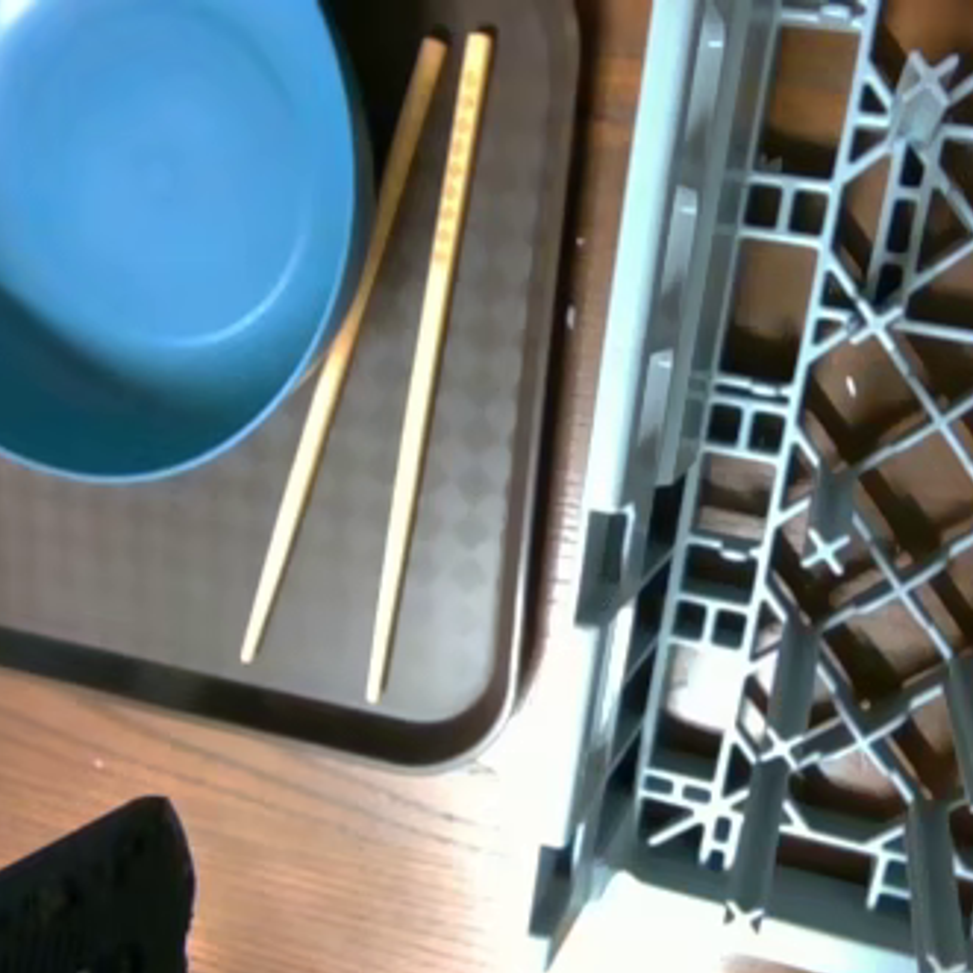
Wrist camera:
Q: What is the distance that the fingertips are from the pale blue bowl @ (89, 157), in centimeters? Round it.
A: 36
